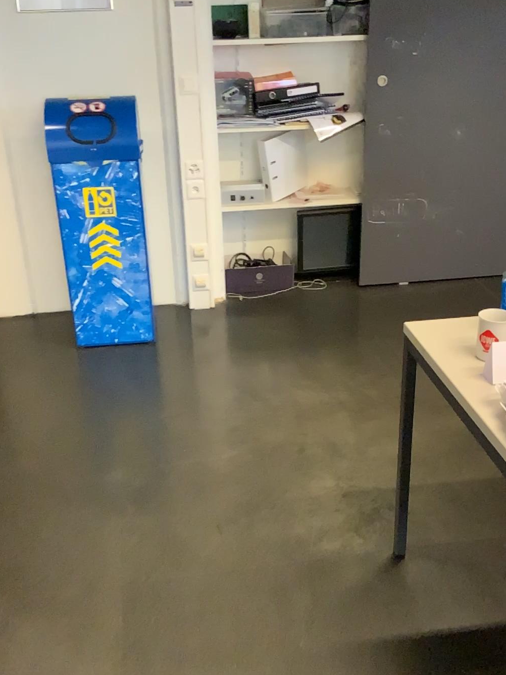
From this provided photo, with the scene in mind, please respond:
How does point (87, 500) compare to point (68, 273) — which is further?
point (68, 273)

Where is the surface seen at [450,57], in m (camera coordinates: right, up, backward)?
(0.97, 1.37, -3.97)

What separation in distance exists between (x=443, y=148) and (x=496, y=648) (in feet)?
9.19

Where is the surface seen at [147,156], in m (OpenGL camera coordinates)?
(-0.50, 0.87, -3.89)

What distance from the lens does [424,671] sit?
1.93 meters

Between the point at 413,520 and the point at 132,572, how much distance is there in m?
0.86

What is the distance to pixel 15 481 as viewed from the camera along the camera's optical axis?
275 cm

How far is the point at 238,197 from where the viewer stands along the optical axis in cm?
437

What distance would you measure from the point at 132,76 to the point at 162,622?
8.51ft

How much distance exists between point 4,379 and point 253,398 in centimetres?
110

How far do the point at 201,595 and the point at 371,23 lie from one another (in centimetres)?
283

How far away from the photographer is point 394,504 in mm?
2246

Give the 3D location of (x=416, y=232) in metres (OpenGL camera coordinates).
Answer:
(0.87, 0.56, -4.30)

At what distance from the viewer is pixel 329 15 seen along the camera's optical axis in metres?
4.01

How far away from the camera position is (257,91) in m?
4.08

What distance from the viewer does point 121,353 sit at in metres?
3.72

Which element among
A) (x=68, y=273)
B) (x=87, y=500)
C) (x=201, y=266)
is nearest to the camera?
(x=87, y=500)

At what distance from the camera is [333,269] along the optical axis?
4566 millimetres

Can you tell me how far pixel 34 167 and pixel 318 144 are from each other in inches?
58.8

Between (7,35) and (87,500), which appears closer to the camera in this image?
(87,500)

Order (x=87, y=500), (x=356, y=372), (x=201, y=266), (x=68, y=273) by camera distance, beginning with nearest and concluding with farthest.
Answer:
1. (x=87, y=500)
2. (x=356, y=372)
3. (x=68, y=273)
4. (x=201, y=266)

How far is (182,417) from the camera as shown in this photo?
3140 mm
